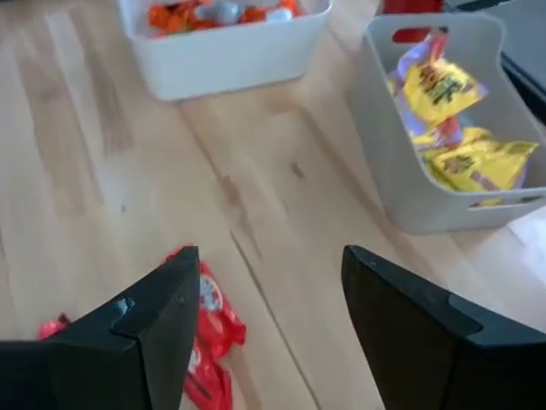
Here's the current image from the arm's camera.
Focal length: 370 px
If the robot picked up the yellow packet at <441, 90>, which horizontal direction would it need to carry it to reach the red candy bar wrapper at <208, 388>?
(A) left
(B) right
A

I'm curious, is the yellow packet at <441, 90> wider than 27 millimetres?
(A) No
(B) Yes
B

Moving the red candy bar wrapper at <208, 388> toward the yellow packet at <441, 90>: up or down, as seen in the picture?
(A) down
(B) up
B

